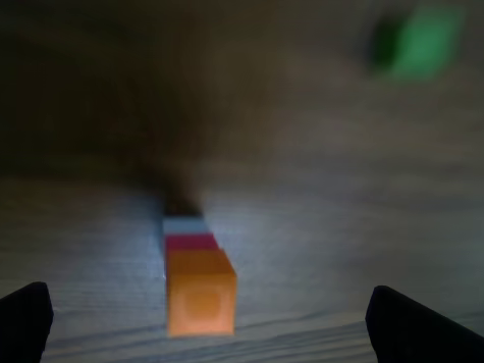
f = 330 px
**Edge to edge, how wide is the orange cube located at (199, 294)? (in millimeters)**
27 millimeters.

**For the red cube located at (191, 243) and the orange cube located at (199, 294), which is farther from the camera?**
The red cube.

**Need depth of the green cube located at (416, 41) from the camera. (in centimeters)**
18.0 centimeters.

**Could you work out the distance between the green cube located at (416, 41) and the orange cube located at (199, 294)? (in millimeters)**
177 millimeters.

